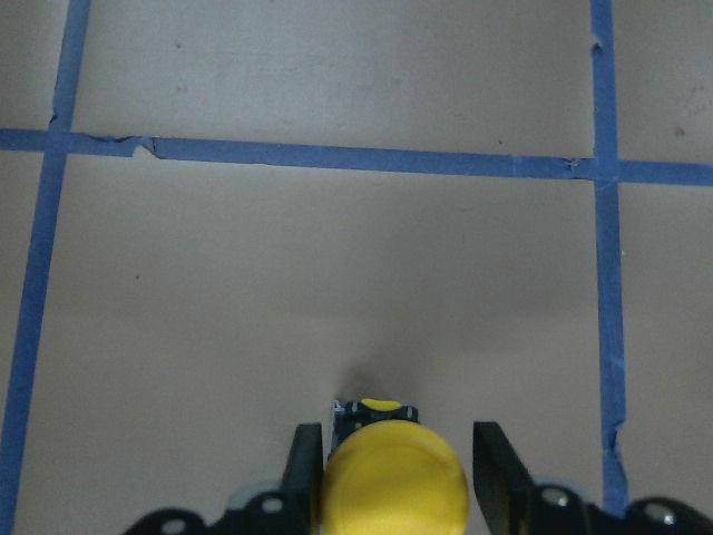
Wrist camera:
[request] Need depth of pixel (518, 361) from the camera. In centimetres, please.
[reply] 21.2
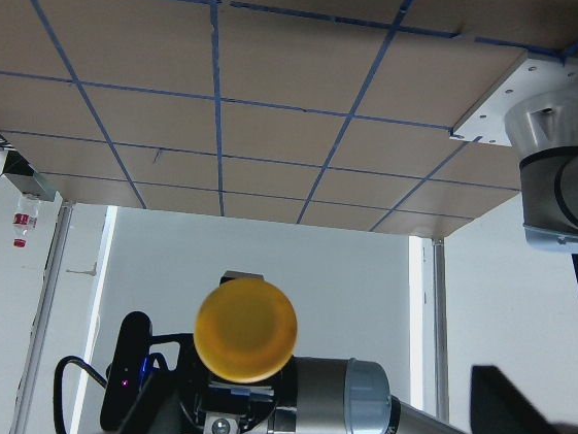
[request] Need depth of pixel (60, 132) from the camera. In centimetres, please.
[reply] 100.8
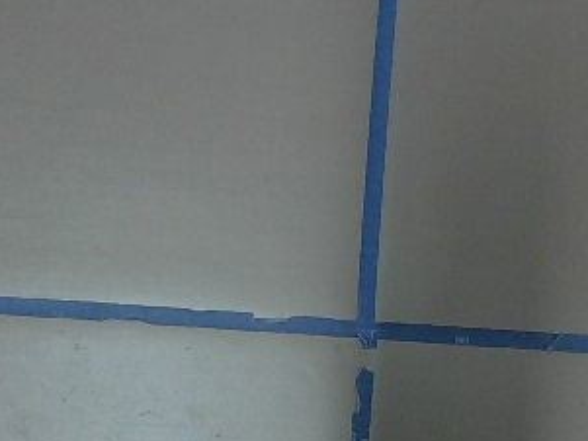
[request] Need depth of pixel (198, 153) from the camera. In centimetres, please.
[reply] 50.3
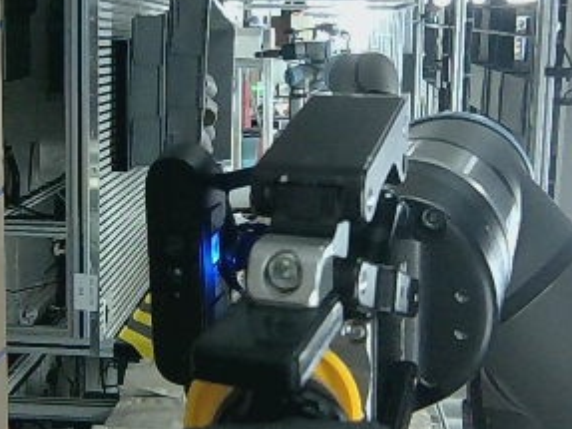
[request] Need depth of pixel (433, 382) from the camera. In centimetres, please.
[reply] 29.5
